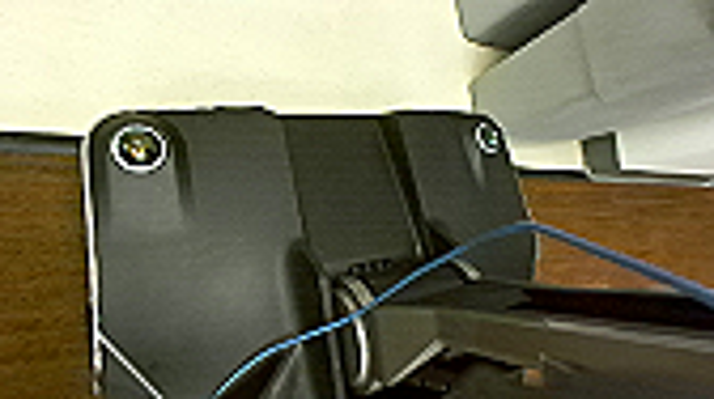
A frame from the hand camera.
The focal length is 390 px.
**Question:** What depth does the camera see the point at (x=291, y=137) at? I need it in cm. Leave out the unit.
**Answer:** 56.2

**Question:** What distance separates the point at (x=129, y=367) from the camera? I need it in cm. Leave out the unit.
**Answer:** 38.2

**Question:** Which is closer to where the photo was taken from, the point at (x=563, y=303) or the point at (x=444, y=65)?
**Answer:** point at (x=563, y=303)

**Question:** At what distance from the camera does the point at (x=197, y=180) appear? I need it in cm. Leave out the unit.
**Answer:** 45.5

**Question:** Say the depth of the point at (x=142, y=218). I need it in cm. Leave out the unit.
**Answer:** 42.1

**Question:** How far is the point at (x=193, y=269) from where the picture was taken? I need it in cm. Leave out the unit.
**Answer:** 42.9

